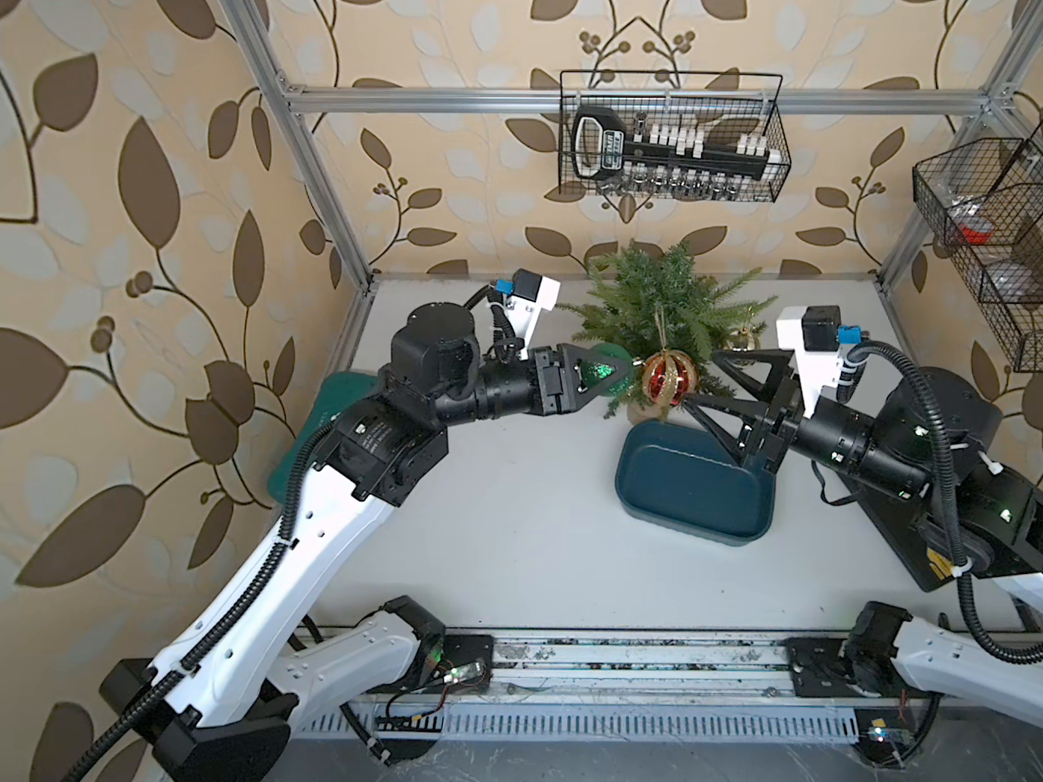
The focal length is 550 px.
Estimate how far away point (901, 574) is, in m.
0.84
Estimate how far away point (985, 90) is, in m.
0.93
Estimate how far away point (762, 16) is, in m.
0.85
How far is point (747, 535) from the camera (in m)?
0.81
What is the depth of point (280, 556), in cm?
41.0
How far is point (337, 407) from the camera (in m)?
0.97
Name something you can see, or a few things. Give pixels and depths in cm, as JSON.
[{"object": "black socket set holder", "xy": [673, 159], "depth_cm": 84.9}, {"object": "red item in basket", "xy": [972, 238], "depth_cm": 83.7}, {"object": "aluminium base rail", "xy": [586, 666], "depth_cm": 76.4}]
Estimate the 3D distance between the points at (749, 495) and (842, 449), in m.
0.48
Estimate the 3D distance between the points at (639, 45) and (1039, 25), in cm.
59.9
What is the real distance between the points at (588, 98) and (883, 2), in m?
0.47
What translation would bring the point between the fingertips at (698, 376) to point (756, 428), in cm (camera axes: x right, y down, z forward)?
3.3, 3.7, -8.2
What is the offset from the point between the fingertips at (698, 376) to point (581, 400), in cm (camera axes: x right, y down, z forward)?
-11.5, 2.1, -2.0
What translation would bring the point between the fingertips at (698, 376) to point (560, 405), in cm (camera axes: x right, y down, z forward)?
-13.6, 2.5, -2.1
